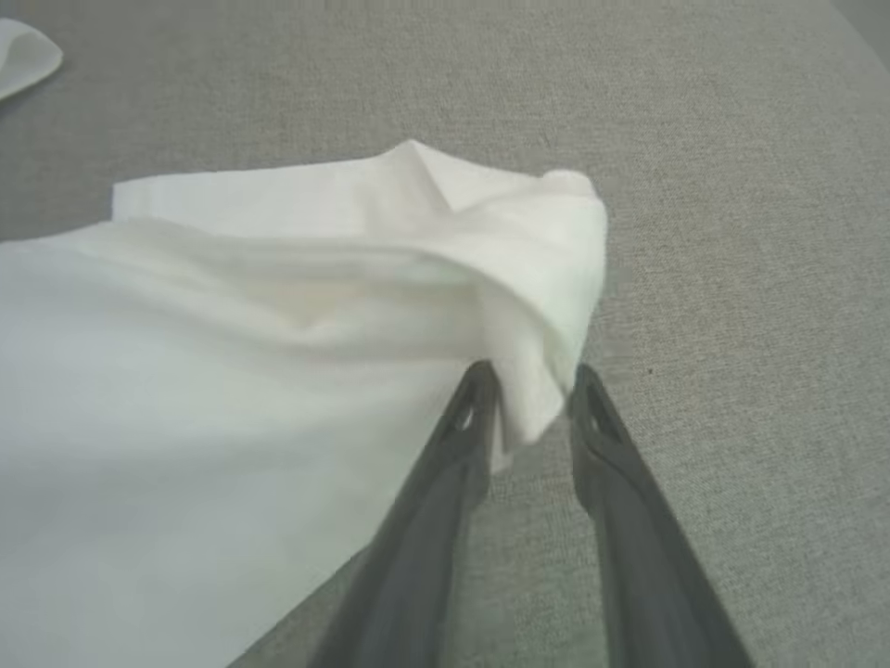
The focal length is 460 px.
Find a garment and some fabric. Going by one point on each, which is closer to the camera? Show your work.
Garment: pixel (268, 358), depth ≈ 14.0 cm
Fabric: pixel (820, 355), depth ≈ 17.8 cm
Comparison: 14.0 < 17.8
Closer to the camera: garment
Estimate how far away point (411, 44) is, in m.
0.207
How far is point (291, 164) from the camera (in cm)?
16.8
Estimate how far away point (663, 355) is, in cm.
16.4
